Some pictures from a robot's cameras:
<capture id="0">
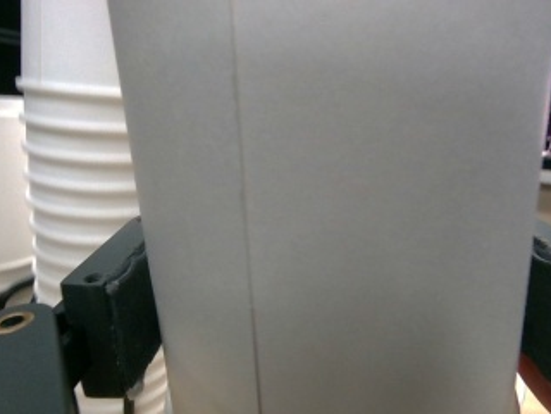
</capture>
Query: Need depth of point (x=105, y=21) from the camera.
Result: Approximately 0.178m
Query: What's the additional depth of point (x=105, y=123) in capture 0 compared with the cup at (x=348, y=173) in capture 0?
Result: Approximately 0.139m
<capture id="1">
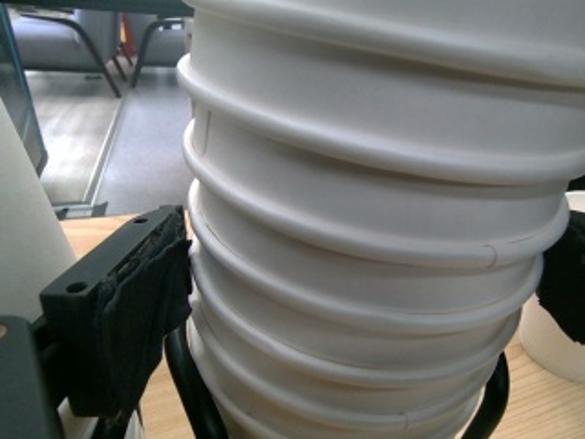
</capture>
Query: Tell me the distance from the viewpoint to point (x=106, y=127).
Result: Approximately 2.440m
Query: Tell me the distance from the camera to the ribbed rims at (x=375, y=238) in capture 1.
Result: Approximately 0.052m
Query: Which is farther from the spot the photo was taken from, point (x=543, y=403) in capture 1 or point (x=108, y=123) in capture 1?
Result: Point (x=108, y=123) in capture 1
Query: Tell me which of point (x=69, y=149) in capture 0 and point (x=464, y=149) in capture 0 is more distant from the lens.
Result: Point (x=69, y=149) in capture 0
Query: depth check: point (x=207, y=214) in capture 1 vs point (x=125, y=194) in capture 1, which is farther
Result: Point (x=125, y=194) in capture 1
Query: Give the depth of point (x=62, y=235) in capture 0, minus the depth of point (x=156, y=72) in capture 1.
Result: -3.475m
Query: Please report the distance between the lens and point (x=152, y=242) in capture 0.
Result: Approximately 0.064m
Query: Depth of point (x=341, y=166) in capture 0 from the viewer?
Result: Approximately 0.047m
